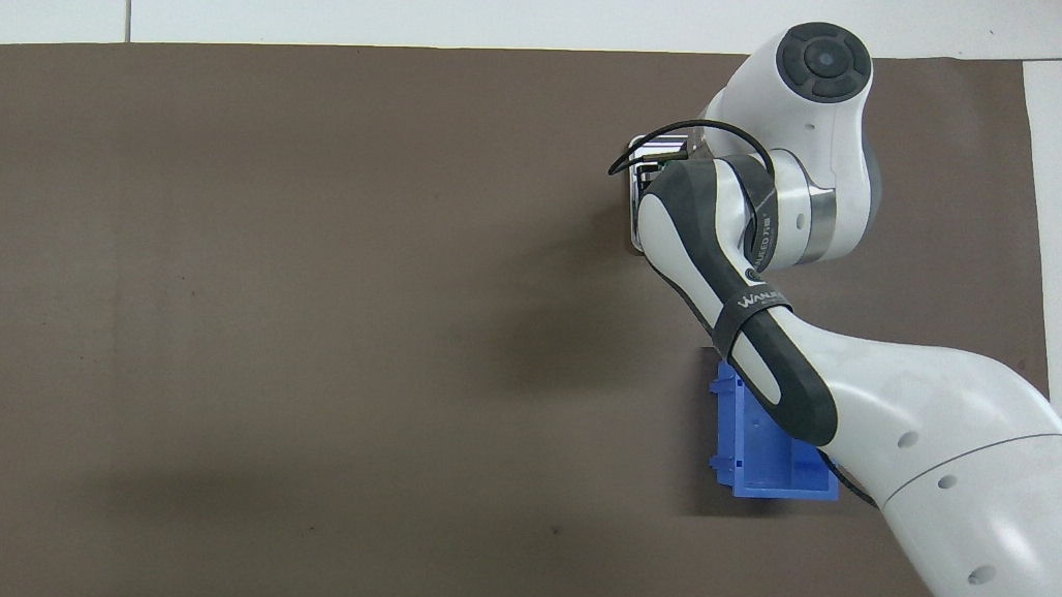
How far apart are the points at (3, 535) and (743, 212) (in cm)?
85.5
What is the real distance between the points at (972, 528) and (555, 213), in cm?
58.4
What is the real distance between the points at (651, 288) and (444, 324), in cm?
25.6
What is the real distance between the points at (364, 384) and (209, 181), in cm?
31.9
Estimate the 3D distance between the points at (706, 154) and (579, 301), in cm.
25.1
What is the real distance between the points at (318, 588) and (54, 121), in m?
0.66
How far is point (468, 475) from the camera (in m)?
0.84
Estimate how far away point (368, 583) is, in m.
0.83
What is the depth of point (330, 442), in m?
0.85
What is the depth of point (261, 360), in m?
0.85
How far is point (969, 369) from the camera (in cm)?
42.1
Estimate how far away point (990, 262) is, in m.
0.87
